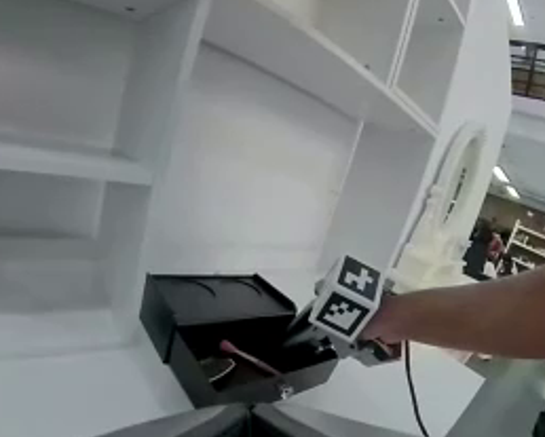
how far away is the box at (216, 311) from the spot at (134, 313) Answer: About 12.7cm apart.
What distance separates the spot at (117, 51) from the camera? Answer: Roughly 47.6cm from the viewpoint.
I want to know how far the spot at (13, 36) is from the spot at (167, 387). Answer: Best guess: 56.4cm.
Along the viewing direction, how far away is the box at (216, 311)? Answer: Somewhere near 47.5cm.
What's the depth to the spot at (134, 313)? Answer: It's about 40.7cm away.
